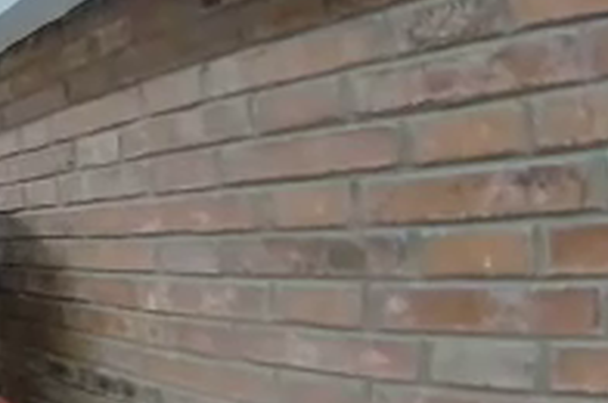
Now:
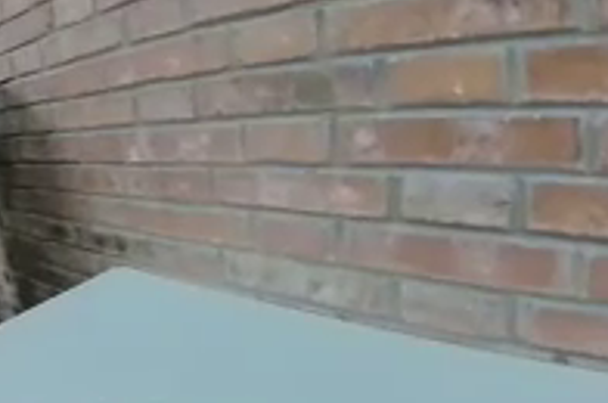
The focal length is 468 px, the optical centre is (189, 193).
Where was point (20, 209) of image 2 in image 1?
[15, 340]
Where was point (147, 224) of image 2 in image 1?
[161, 373]
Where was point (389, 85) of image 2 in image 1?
[421, 257]
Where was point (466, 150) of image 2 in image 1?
[495, 319]
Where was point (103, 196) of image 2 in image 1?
[114, 340]
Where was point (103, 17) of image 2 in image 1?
[130, 164]
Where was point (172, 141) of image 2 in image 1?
[194, 293]
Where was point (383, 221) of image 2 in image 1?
[412, 384]
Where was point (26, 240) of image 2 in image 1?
[18, 372]
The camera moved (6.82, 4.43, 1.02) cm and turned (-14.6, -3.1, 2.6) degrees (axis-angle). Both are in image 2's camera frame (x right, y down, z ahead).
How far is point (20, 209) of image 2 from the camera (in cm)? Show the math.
In image 1: (15, 340)
Lens distortion: too large to triangulate
Estimated depth ≈ 101.2 cm
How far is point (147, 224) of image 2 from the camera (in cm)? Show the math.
In image 1: (161, 373)
Lens distortion: too large to triangulate
Estimated depth ≈ 72.1 cm
